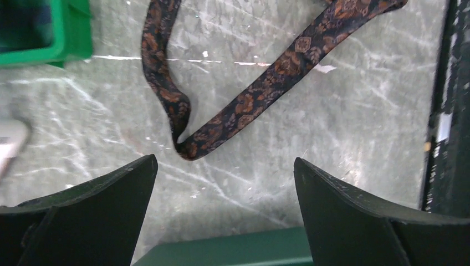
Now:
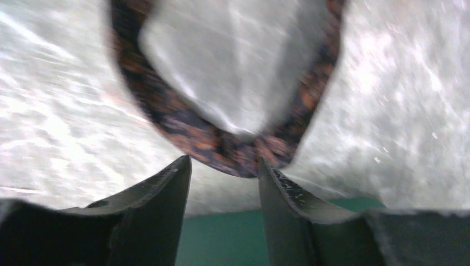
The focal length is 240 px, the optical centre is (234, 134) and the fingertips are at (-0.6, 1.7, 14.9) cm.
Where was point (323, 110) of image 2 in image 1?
[266, 155]
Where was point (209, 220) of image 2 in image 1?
[178, 247]
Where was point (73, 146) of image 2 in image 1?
[86, 174]
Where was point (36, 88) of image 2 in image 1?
[76, 129]
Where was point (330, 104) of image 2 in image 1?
[272, 152]
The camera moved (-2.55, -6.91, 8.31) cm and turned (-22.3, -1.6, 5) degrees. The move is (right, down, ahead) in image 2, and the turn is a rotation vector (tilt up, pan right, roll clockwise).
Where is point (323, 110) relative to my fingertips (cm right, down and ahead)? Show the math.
In image 1: (266, 155)
Lens distortion: small
With the camera's turn undone = (266, 155) rotated by (22.3, 1.6, -5) degrees = (272, 56)
Shift in y = 56 - 110 = -54 px
Pixels from centre = 56 - 134 = -78 px
Depth = (focal length * move down - pixels from centre * move ahead) / shift = (240 * (-6.91) - (-78) * 8.31) / (-54) = (-1658.4 - (-648.18)) / (-54) = -1010.22 / (-54) = 18.7 cm
Right of the camera = (x - centre x) * depth / focal length = (323 - 234) * 18.7 / 240 = 6.9 cm
Down from the camera = (y - centre y) * depth / focal length = (110 - 134) * 18.7 / 240 = -1.9 cm
Offset = (right, down, depth) - fingertips = (6.9, -1.9, 18.7) - (-0.6, 1.7, 14.9) = (7.5, -3.6, 3.8) cm
If I closed now, would that point be between the fingertips? no
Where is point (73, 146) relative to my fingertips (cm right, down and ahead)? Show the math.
In image 1: (86, 174)
Lens distortion: small
With the camera's turn undone = (86, 174) rotated by (22.3, 1.6, -5) degrees = (95, 92)
Shift in y = 92 - 146 = -54 px
Pixels from centre = 92 - 134 = -42 px
Depth = (focal length * move down - pixels from centre * move ahead) / shift = (240 * (-6.91) - (-42) * 8.31) / (-54) = (-1658.4 - (-349.02)) / (-54) = -1309.38 / (-54) = 24.2 cm
Right of the camera = (x - centre x) * depth / focal length = (73 - 234) * 24.2 / 240 = -16.2 cm
Down from the camera = (y - centre y) * depth / focal length = (146 - 134) * 24.2 / 240 = 1.2 cm
Offset = (right, down, depth) - fingertips = (-16.2, 1.2, 24.2) - (-0.6, 1.7, 14.9) = (-15.6, -0.5, 9.3) cm
If I closed now, would that point be between the fingertips? no
